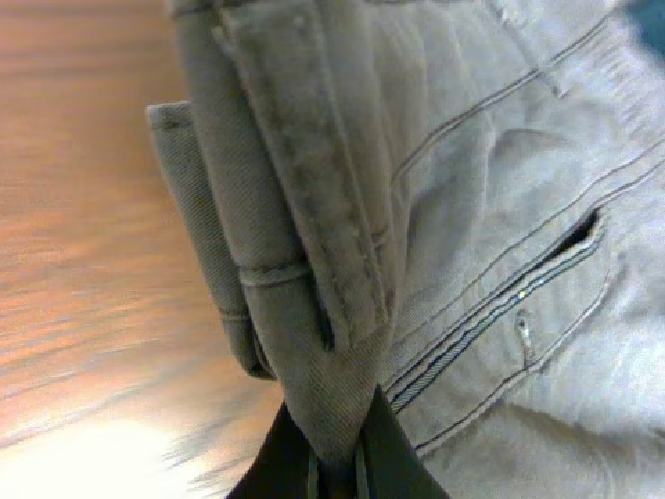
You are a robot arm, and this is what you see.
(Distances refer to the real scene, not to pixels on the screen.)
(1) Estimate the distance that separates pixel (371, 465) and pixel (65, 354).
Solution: Around 0.177 metres.
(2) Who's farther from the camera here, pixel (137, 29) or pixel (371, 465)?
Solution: Pixel (137, 29).
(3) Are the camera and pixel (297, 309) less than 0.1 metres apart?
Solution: Yes.
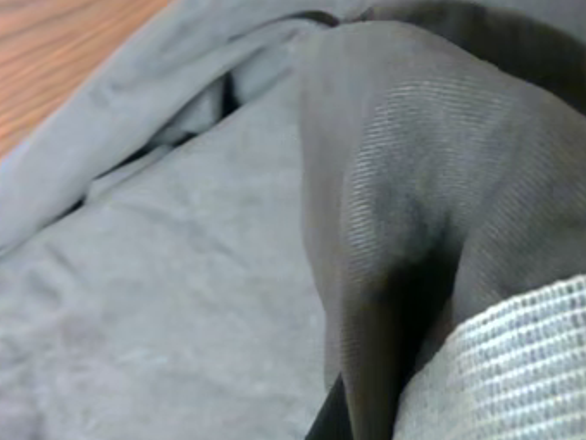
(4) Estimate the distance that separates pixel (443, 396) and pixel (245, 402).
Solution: Around 0.120 metres.
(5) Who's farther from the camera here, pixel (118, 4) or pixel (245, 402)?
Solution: Pixel (118, 4).
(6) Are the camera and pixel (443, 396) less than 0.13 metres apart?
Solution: Yes.
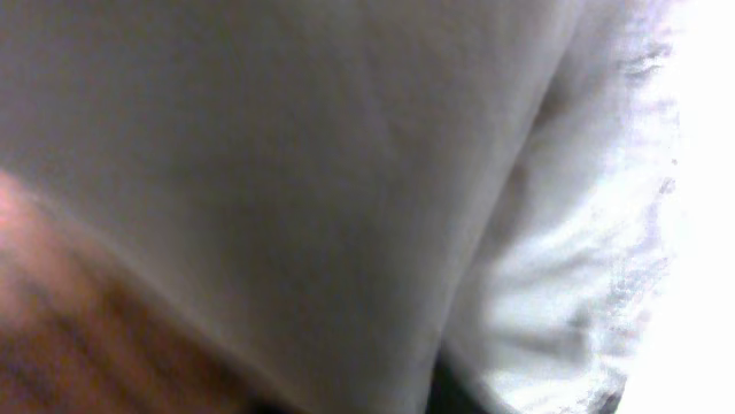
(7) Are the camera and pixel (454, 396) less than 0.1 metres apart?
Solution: Yes.
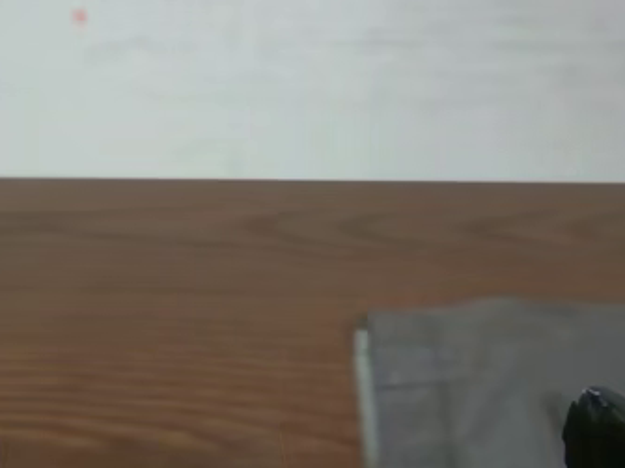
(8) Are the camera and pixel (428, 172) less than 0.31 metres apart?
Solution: No.
